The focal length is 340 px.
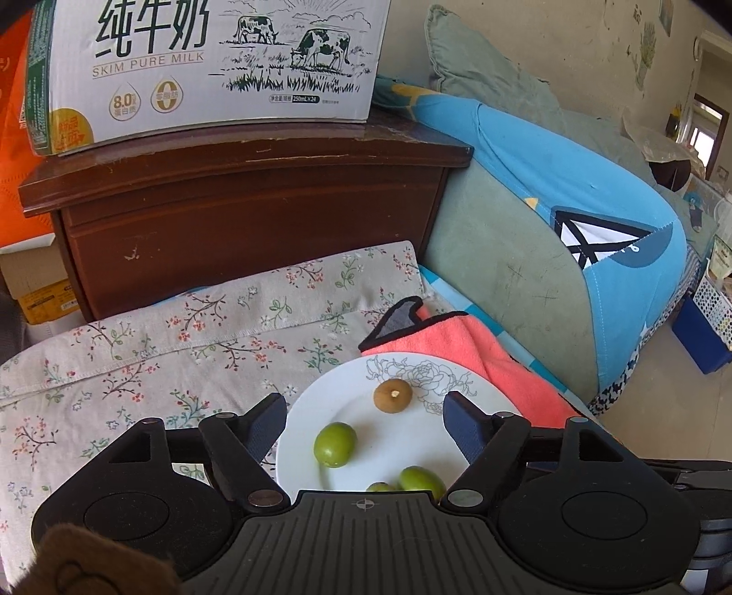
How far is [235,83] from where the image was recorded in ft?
0.816

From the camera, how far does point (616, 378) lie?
1.011 ft

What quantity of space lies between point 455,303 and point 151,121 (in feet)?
1.318

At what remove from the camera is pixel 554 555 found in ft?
0.125

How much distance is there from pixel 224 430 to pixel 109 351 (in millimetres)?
244

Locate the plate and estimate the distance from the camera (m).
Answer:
[411,438], 0.253 m

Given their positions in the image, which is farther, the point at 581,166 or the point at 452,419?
the point at 581,166

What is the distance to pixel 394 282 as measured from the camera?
0.418 m

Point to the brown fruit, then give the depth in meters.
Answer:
(392, 394), 0.259 meters

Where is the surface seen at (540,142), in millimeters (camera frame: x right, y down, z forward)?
(194, -194, 309)

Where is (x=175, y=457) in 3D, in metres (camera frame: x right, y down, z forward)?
(-0.054, 0.040, 0.079)

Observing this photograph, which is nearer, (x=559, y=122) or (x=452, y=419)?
(x=452, y=419)

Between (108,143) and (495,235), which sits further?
(495,235)

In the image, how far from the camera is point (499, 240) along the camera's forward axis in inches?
15.40

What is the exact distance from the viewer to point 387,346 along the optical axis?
0.308 metres

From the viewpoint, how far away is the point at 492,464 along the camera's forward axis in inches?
2.83

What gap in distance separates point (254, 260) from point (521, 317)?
1.035ft

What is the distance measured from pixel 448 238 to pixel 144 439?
44.8 cm

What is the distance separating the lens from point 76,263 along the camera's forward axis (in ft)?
0.743
